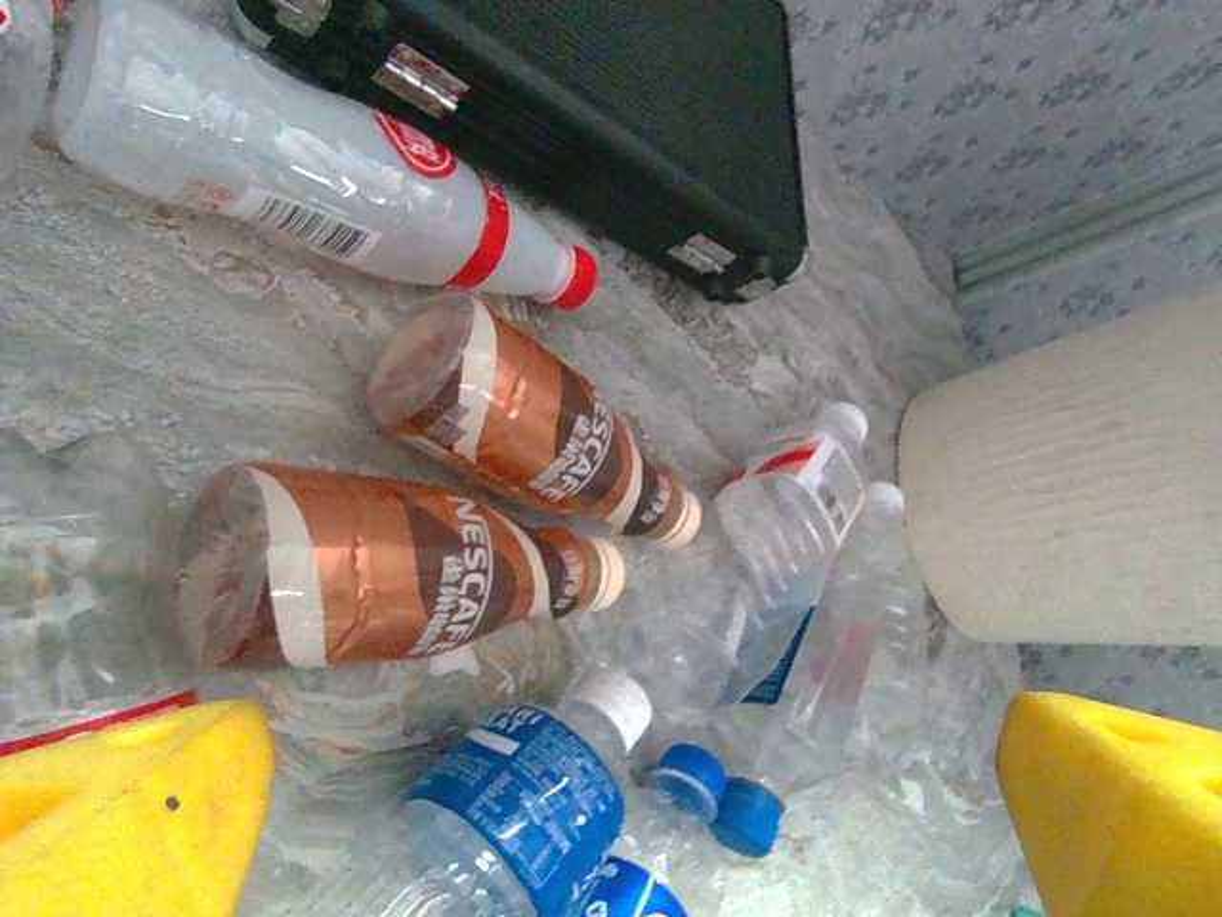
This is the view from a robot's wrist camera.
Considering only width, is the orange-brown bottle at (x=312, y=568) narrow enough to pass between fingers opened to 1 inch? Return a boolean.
False
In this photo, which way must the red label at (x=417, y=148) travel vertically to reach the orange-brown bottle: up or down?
down
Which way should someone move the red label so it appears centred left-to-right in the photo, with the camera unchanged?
right
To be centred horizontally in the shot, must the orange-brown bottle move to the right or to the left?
right
